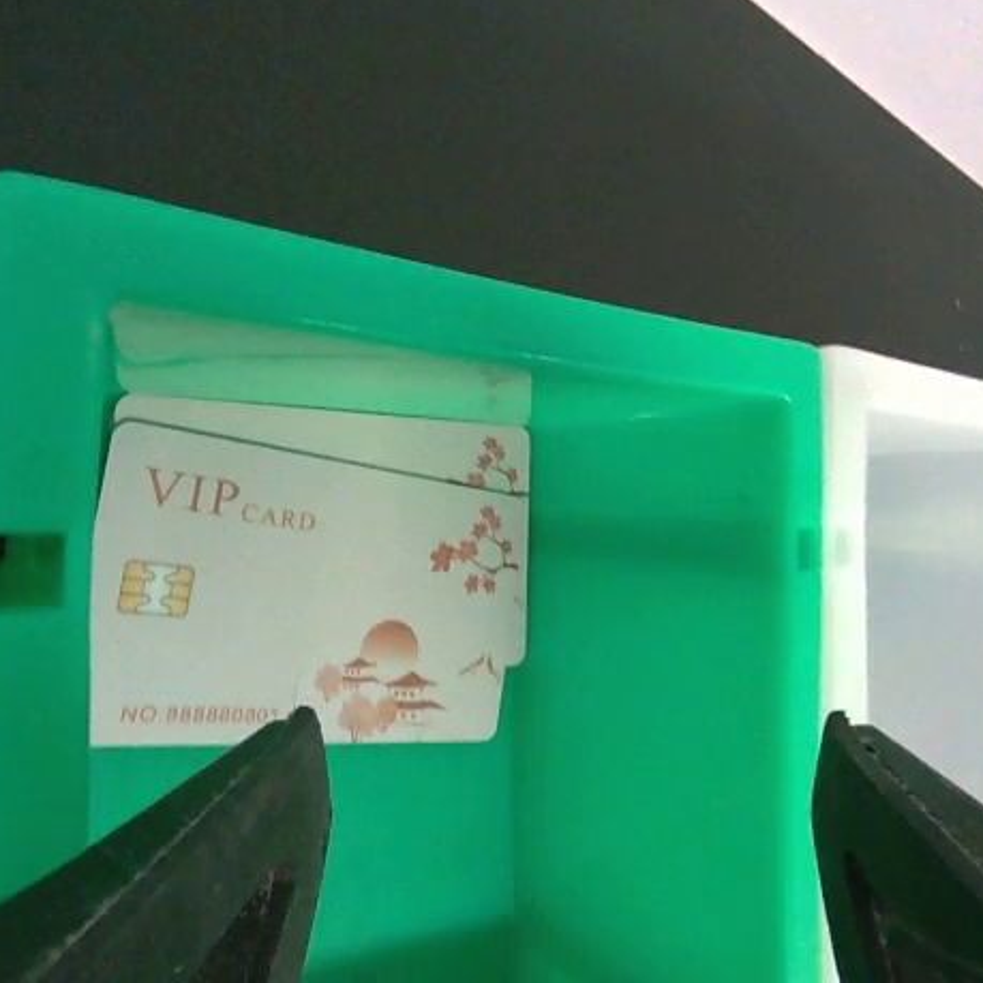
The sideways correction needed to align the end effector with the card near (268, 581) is 2.3 inches left.
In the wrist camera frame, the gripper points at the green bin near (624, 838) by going down.
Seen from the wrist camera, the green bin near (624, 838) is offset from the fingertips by 0.4 inches right.
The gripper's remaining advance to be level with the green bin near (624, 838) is 1.8 inches.
